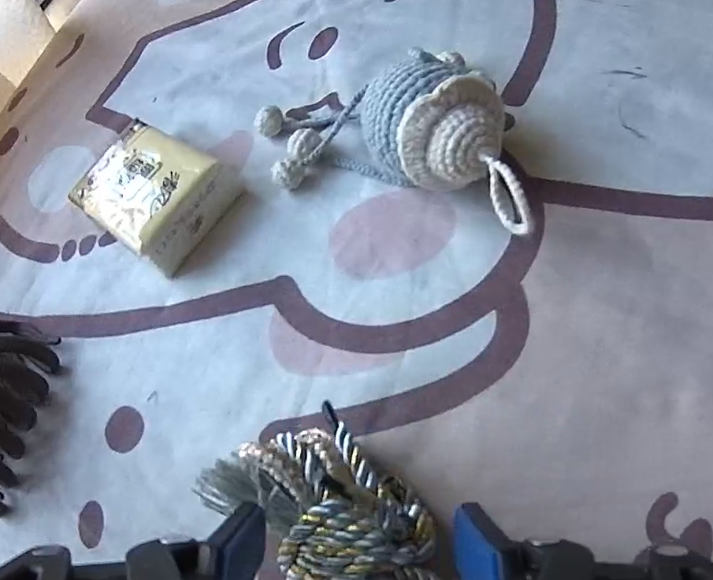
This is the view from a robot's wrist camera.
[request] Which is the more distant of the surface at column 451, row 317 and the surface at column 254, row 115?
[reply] The surface at column 254, row 115.
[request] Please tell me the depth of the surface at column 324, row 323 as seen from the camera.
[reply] Roughly 22.4 cm.
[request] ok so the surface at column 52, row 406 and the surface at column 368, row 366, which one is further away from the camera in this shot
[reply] The surface at column 52, row 406.
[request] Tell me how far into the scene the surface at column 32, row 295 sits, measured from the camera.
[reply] Roughly 28.1 cm.
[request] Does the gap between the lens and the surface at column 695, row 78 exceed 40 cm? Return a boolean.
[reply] False
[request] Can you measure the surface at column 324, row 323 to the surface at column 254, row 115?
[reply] Roughly 12.5 cm.
